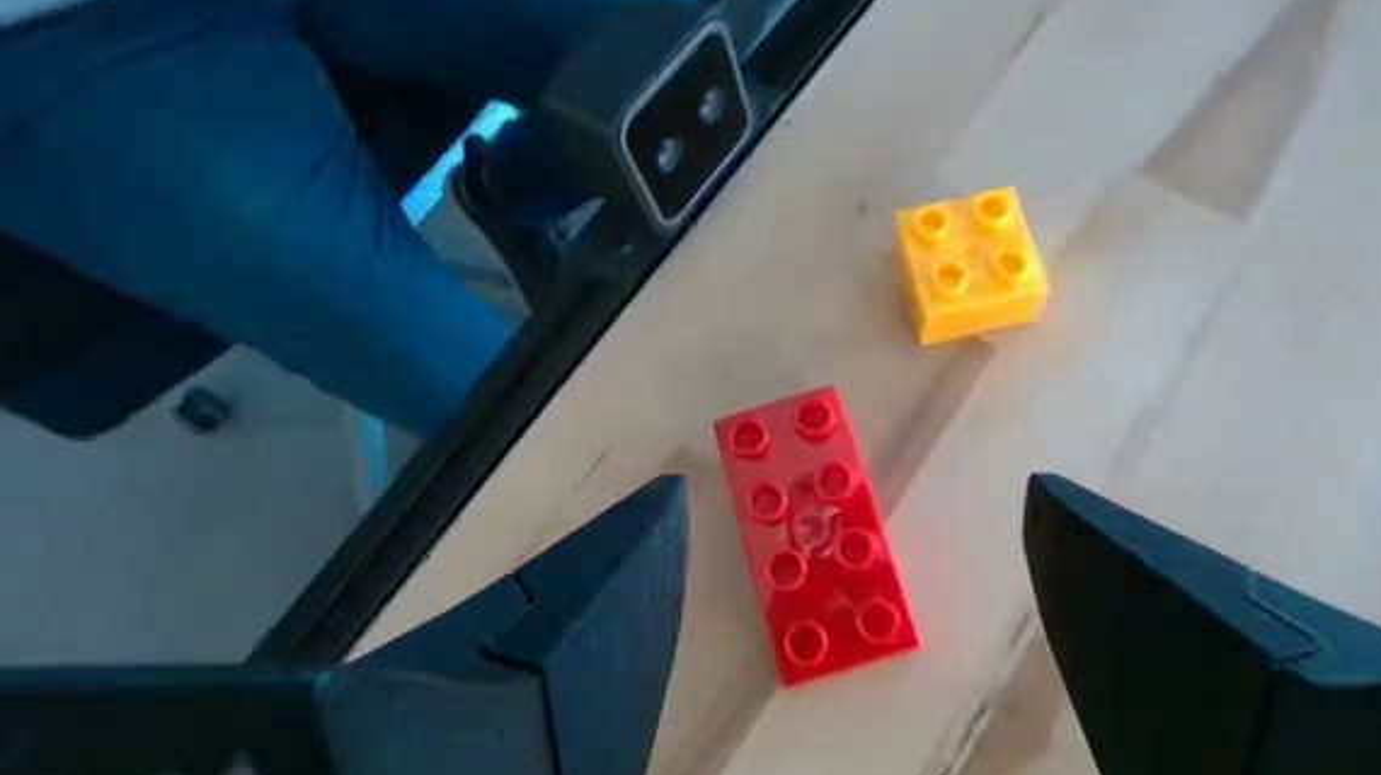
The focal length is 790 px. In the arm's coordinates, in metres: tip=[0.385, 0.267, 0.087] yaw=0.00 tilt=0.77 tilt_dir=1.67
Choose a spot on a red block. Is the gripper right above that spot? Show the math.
Red block: pixel (817, 536)
Where the gripper would land: (872, 584)
Error right in the picture ≈ -0.012 m
Error up in the picture ≈ 0.010 m
Picture right, in the arm's axes = (cos(yaw), sin(yaw)) = (cos(0.00), sin(0.00)) = (1.000, 0.000)
Picture up, in the arm's axes = (-sin(yaw), cos(yaw)) = (0.000, 1.000)
Move = error right × picture right + error up × picture up = -0.012 × (1.000, 0.000) + 0.010 × (0.000, 1.000) = (-0.012, 0.010) m
Goal = tip + move = (0.385, 0.267) + (-0.012, 0.010) = (0.373, 0.277) m
Distance to move = √((-0.012)² + 0.010²) = 0.016 m
Lined up (within 0.02 m)? 0.016 < 0.02, so yes
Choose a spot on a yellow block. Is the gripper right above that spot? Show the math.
Yellow block: pixel (970, 267)
Where the gripper would land: (872, 584)
Error right in the picture ≈ 0.028 m
Error up in the picture ≈ 0.077 m
Picture right, in the arm's axes = (cos(yaw), sin(yaw)) = (cos(0.00), sin(0.00)) = (1.000, 0.000)
Picture up, in the arm's axes = (-sin(yaw), cos(yaw)) = (0.000, 1.000)
Move = error right × picture right + error up × picture up = 0.028 × (1.000, 0.000) + 0.077 × (0.000, 1.000) = (0.028, 0.077) m
Goal = tip + move = (0.385, 0.267) + (0.028, 0.077) = (0.413, 0.344) m
Distance to move = √(0.028² + 0.077²) = 0.082 m
Lined up (within 0.02 m)? 0.082 ≥ 0.02, so no
